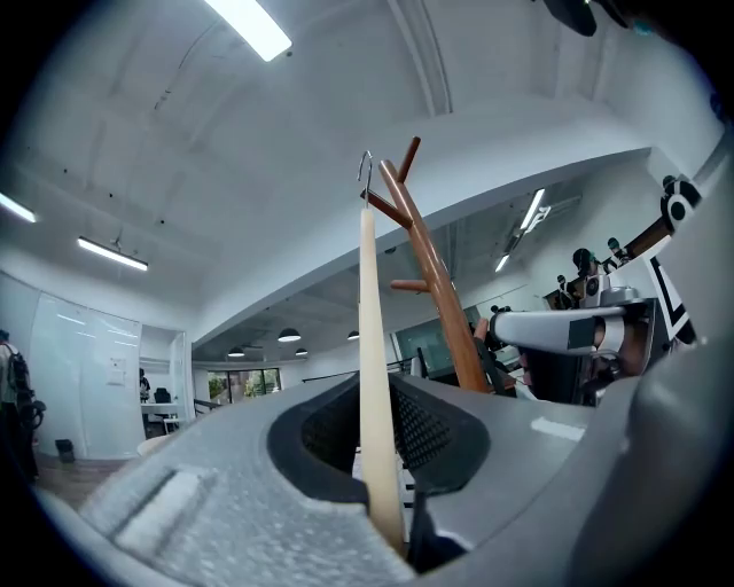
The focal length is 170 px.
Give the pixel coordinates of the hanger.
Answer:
(371, 345)

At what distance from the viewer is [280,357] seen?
573.3 centimetres

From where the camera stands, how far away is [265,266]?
1784 millimetres

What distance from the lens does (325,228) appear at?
1.539 m

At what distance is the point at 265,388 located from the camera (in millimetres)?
5344

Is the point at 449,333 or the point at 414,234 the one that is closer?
the point at 449,333

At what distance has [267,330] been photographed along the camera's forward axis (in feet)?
16.954

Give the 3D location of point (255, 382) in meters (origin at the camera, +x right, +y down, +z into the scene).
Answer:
(-4.125, 3.332, 5.201)

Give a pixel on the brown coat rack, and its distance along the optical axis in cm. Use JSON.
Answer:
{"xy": [435, 268], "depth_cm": 21.7}

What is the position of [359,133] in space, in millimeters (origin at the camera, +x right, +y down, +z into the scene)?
(-102, -1780, 1547)

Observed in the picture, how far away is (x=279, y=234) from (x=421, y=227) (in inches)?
78.86

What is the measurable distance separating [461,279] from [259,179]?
237.82 inches

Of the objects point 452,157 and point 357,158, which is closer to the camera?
point 452,157

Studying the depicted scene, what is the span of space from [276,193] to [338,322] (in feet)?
15.762

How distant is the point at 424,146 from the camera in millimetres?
1318

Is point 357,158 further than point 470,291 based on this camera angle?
No

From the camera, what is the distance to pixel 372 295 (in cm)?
11.3

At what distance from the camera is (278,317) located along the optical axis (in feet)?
15.868

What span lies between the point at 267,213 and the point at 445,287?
2550mm
